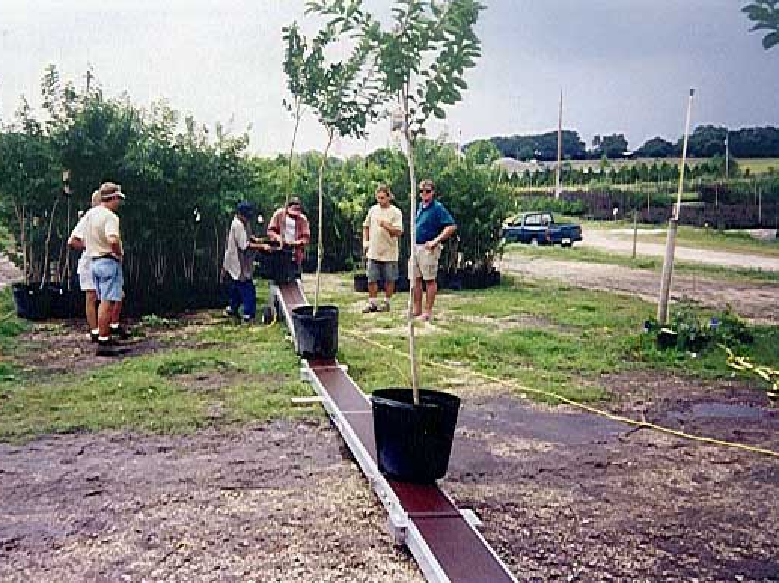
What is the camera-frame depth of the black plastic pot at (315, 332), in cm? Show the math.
Opposite edges: (312, 305), (312, 360)
Actual size across the view ≈ 34.6 cm
Apparent size = 360 - 305 = 55 px
Focal length ≈ 900 px
Depth = focal length × actual size / apparent size = 900 × 34.6 / 55 = 566.2 cm
